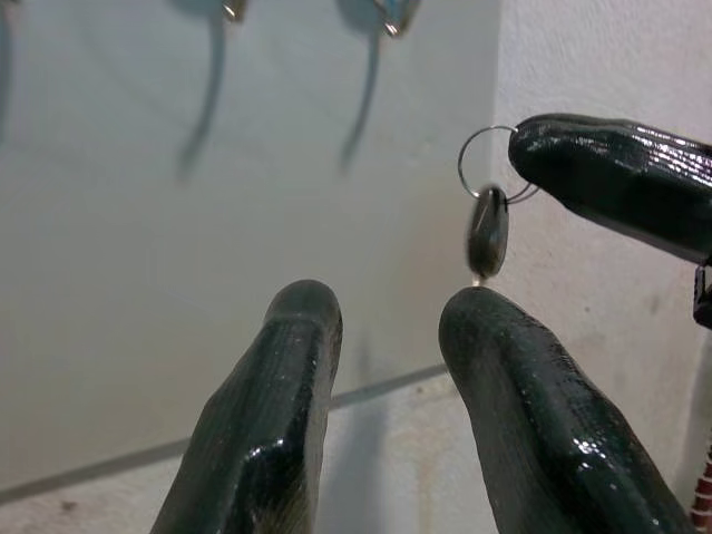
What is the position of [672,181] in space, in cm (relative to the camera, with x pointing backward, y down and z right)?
(-11.4, -2.2, 8.1)

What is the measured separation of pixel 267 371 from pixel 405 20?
0.158 meters

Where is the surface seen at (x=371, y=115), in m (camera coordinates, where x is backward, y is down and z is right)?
(-0.178, -0.060, 0.006)

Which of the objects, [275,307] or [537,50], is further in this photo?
[537,50]

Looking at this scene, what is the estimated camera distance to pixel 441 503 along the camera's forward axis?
0.274 m

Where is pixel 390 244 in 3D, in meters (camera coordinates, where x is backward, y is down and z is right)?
(-0.197, -0.010, 0.015)

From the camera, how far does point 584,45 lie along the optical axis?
0.743ft

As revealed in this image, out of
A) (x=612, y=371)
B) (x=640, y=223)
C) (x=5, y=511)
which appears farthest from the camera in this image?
(x=612, y=371)

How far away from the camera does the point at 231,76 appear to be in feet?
0.500

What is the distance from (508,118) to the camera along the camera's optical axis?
0.213 m

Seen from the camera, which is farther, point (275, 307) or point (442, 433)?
point (442, 433)

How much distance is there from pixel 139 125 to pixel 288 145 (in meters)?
0.050

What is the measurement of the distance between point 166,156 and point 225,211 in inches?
1.04

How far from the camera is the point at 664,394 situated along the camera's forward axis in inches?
14.65

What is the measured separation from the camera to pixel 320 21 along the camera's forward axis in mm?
160

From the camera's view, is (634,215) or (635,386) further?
(635,386)

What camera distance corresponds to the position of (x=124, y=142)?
14.4cm

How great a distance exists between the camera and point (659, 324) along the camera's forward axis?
335mm

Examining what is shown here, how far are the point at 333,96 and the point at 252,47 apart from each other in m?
0.033

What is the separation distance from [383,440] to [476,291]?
0.538 feet

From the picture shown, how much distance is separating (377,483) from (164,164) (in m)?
0.193

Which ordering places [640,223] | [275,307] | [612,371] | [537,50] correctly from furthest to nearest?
[612,371] → [537,50] → [640,223] → [275,307]

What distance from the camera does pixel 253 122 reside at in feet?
0.524
